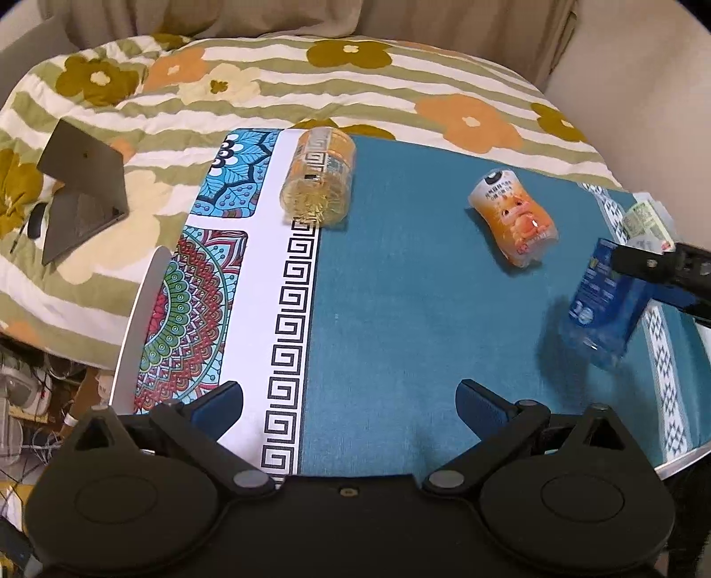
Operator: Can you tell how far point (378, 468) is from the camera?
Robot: 21.2 centimeters
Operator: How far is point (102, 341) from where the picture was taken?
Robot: 50.6 centimeters
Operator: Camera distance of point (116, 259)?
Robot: 47.3 centimeters
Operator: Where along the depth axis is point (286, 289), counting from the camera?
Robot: 26.4 centimeters
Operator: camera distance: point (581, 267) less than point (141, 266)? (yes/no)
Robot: Yes
